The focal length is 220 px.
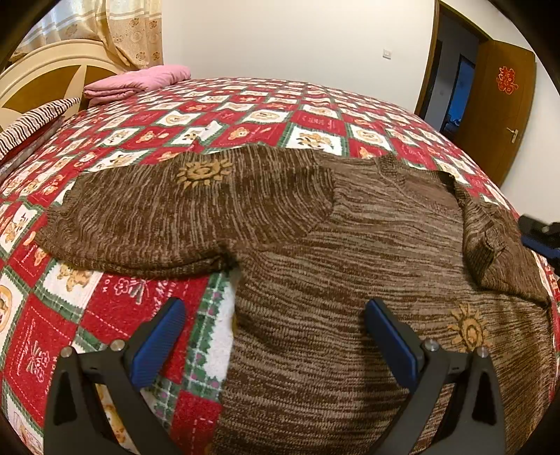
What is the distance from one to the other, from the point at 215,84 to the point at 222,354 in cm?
100.3

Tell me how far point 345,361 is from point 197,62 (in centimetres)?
229.7

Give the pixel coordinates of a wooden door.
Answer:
(501,115)

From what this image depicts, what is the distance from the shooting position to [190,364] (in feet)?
0.283

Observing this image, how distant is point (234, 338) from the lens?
9.5cm

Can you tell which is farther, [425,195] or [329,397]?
[425,195]

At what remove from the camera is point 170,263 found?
0.115 m

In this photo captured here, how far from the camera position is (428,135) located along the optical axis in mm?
486

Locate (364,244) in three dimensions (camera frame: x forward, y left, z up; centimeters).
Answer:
(14.1, -6.4, -0.4)

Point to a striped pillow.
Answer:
[30, 122]

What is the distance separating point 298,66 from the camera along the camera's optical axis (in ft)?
4.882

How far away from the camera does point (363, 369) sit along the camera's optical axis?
0.087 metres

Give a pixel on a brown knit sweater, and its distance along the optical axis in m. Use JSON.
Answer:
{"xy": [350, 252], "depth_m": 0.135}

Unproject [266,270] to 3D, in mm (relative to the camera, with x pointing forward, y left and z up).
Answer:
(112, 3, -17)

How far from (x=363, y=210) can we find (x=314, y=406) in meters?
0.145

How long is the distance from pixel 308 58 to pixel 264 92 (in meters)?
1.497

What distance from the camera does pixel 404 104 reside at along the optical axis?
158.4cm

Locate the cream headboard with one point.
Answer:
(46, 70)

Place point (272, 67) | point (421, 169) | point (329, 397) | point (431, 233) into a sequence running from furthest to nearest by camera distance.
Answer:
point (272, 67) > point (421, 169) > point (431, 233) > point (329, 397)

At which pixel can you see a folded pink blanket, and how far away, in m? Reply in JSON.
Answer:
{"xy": [140, 82], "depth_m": 0.676}

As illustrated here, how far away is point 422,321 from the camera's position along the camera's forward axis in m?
0.105

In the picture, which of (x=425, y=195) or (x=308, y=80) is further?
(x=308, y=80)
